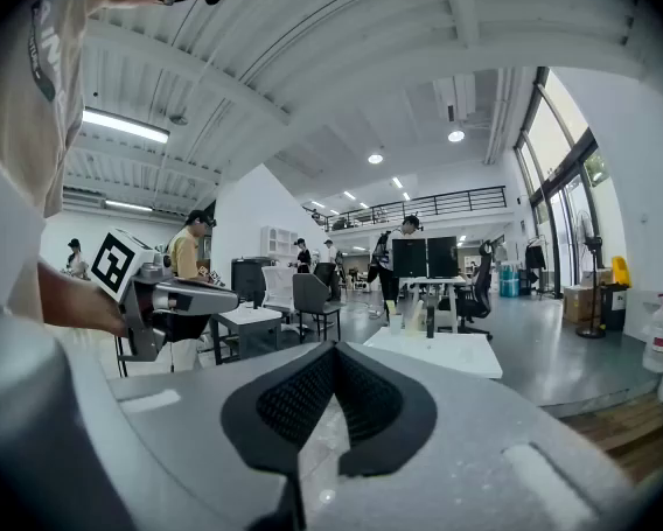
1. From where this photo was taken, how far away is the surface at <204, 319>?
approx. 8.4 in
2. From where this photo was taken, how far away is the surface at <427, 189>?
approx. 239.7 in
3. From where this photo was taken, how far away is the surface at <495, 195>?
approx. 181.1 in
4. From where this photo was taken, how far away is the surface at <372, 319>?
approx. 116.1 in
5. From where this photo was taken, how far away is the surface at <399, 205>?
approx. 273.5 in
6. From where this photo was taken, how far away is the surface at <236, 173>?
approx. 93.5 in
